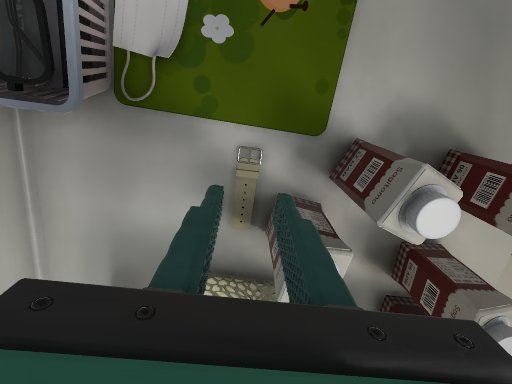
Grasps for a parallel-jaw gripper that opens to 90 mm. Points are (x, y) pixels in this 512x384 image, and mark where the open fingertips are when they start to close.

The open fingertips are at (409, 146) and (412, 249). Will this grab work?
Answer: Yes

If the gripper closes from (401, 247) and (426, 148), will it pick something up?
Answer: Yes

